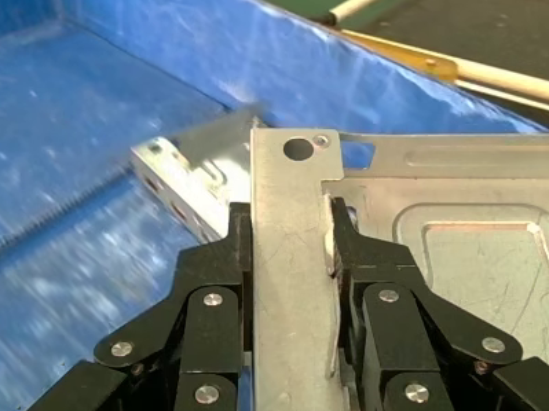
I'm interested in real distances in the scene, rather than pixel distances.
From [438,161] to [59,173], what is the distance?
0.938 feet

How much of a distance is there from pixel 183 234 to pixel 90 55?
23.2 cm

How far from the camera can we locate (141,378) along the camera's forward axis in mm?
104

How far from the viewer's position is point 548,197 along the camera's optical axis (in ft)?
0.673

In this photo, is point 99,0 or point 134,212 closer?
point 134,212

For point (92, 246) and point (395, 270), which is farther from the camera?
point (92, 246)

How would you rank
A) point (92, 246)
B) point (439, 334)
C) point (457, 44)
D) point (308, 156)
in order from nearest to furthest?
point (439, 334), point (308, 156), point (92, 246), point (457, 44)

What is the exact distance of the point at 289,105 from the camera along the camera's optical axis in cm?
44.5

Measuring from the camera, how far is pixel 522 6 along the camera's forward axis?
138.5cm

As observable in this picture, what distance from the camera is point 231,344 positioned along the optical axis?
107mm

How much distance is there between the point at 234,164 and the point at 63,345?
0.571 ft

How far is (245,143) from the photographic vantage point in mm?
439

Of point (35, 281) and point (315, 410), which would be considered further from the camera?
point (35, 281)

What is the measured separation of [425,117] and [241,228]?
0.255 meters

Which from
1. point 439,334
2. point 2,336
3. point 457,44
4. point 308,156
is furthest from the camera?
point 457,44

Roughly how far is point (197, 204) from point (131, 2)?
0.788 feet

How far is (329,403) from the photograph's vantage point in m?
0.130

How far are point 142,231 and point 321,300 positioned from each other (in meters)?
0.244

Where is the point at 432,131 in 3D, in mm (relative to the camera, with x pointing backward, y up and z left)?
(-382, 47, -99)

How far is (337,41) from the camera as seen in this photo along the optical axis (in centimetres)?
40.1

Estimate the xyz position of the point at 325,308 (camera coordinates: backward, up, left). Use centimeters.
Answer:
(-14.3, -2.5, -1.2)

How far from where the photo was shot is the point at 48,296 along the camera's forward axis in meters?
0.329

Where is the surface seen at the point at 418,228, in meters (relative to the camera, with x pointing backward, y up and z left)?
(-0.199, -0.008, -0.047)
